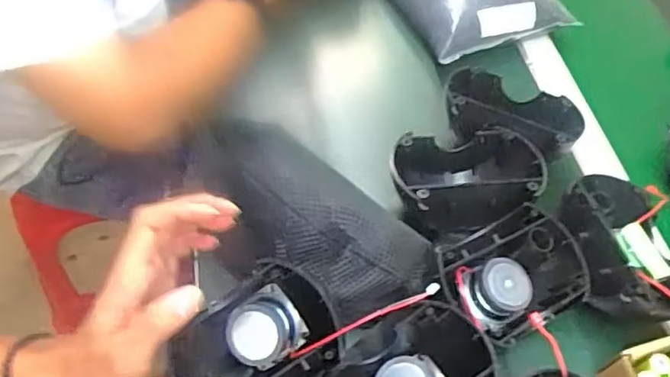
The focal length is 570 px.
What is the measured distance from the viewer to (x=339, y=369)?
425 mm

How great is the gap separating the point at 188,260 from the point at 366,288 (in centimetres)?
14.1

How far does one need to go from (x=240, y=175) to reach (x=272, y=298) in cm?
9.5

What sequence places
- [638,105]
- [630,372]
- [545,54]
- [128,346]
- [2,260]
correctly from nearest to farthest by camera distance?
1. [128,346]
2. [630,372]
3. [545,54]
4. [638,105]
5. [2,260]

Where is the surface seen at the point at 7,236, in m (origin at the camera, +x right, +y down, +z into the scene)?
(-0.860, 0.125, 1.507)

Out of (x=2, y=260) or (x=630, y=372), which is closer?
(x=630, y=372)

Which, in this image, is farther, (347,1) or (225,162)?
(347,1)

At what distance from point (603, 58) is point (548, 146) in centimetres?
59.9

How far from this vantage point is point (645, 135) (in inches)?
38.38

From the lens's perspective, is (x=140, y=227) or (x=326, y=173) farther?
(x=326, y=173)

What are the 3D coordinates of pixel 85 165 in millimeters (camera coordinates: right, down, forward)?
(-325, -29, 747)

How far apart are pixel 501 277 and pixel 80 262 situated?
1.152 metres

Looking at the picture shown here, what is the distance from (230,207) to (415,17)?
400 mm

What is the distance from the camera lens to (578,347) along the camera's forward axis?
481mm

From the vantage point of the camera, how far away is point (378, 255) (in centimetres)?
44.3

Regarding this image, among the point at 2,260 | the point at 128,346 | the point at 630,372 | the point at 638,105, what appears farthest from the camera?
the point at 2,260

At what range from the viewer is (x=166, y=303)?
0.353m

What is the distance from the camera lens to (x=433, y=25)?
663 millimetres

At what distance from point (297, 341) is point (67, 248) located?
3.560 ft

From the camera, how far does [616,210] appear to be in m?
0.497

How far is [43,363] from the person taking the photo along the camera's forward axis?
15.28 inches

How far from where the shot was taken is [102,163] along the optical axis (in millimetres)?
750

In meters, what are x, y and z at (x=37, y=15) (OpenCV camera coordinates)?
(-0.278, -0.162, 0.537)
